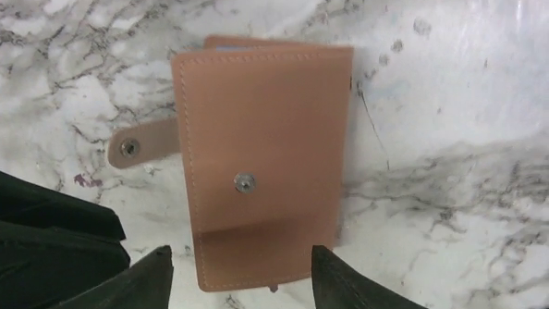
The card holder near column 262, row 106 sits 6.0 centimeters from the gripper's fingertips.
